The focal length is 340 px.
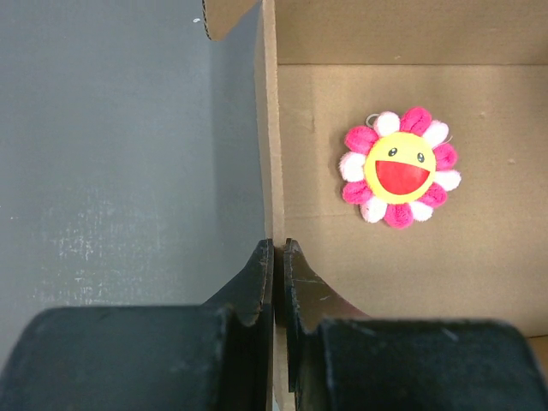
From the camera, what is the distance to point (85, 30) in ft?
0.615

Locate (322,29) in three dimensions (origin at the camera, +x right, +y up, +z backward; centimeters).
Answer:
(2.2, 8.9, -16.7)

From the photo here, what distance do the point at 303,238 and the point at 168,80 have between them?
4.74 inches

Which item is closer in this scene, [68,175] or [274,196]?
[274,196]

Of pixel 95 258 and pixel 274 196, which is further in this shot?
pixel 95 258

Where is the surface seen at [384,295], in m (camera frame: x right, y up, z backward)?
(0.064, -0.054, -0.202)

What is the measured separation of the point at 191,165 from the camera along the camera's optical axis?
19.1 centimetres

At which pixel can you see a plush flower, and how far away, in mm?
(398,167), 189 mm

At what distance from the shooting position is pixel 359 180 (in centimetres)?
19.6

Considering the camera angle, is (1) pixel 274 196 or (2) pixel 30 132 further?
(2) pixel 30 132

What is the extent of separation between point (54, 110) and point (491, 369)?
0.723 feet

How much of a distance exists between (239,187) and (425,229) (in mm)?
118

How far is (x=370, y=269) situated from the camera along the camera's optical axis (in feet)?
0.661

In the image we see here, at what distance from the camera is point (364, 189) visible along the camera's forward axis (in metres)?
0.195

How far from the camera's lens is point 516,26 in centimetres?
17.6

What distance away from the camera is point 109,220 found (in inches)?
7.24

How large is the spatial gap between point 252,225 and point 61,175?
10.9 cm

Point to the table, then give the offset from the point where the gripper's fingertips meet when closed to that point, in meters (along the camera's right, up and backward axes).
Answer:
[103,171], offset (-0.098, 0.038, -0.036)

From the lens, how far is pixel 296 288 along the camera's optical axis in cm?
9.1
